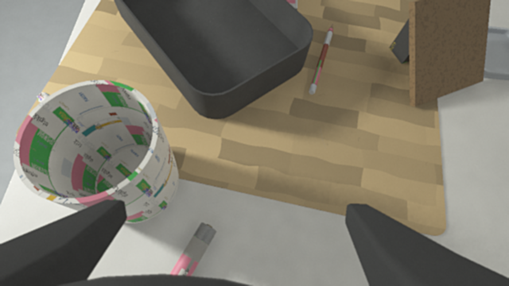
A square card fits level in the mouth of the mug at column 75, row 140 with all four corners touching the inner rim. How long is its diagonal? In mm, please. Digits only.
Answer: 92
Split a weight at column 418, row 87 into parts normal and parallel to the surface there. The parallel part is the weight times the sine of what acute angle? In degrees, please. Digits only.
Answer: 46
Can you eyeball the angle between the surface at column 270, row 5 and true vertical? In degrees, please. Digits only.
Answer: 0
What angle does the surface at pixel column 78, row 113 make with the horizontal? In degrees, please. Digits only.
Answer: 89
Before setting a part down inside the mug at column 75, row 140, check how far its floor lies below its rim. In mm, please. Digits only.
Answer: 110
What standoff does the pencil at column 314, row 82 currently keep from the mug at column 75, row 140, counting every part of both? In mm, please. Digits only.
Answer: 186
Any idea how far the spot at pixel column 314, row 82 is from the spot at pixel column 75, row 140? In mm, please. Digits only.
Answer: 274
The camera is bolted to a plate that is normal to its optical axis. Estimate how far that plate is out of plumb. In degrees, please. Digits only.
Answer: 65
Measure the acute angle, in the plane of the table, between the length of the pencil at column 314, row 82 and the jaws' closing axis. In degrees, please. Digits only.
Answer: 72
